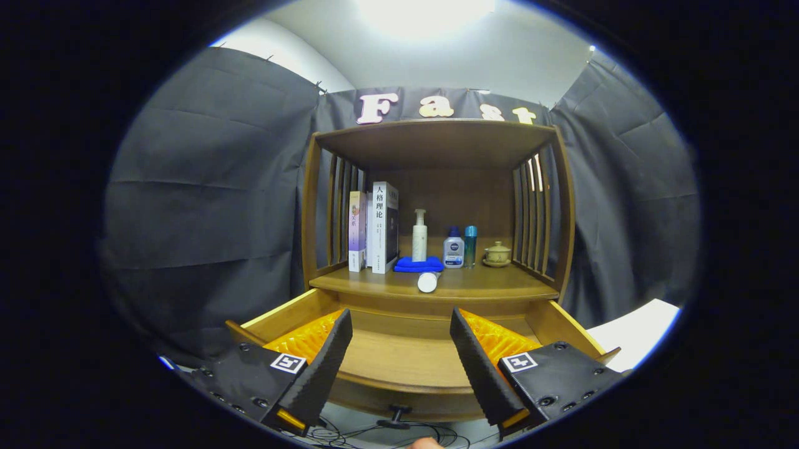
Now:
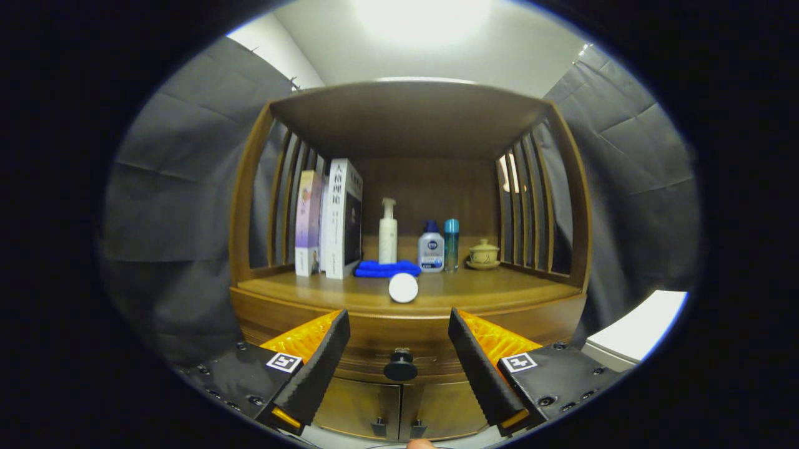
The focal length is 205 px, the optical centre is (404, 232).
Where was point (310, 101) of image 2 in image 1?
[350, 136]
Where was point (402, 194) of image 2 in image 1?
[432, 202]
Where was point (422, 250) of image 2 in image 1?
[446, 250]
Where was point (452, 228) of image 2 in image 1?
[471, 233]
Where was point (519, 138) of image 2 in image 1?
[529, 156]
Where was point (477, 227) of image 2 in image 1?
[495, 230]
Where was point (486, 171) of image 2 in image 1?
[505, 180]
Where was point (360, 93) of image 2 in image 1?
[391, 130]
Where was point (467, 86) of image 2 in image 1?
[478, 122]
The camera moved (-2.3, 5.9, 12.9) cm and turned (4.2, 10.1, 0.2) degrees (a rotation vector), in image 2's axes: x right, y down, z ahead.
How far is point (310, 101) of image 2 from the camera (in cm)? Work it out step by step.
In image 1: (350, 136)
Lens distortion: too large to triangulate
Depth by eye ~ 28.3 cm
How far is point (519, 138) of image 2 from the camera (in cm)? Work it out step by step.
In image 1: (529, 156)
Lens distortion: too large to triangulate
Depth by eye ~ 40.9 cm
